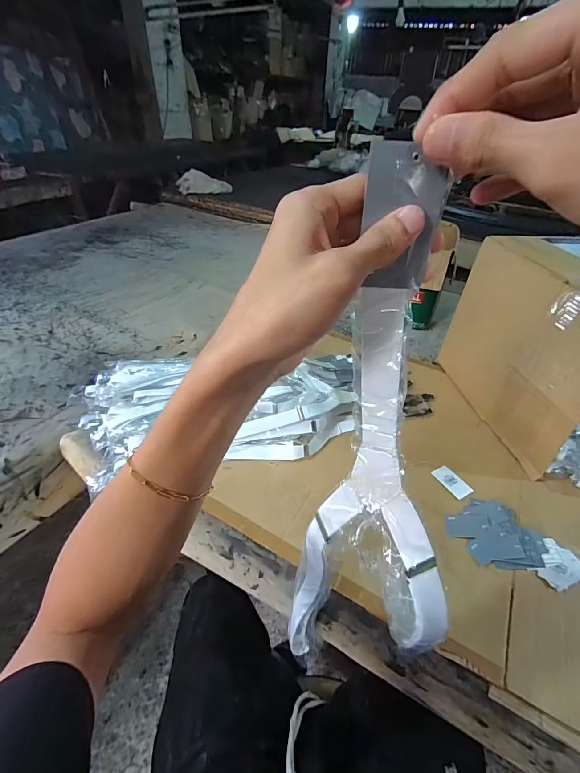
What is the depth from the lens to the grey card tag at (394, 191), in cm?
18.5
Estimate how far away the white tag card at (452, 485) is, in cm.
67.8
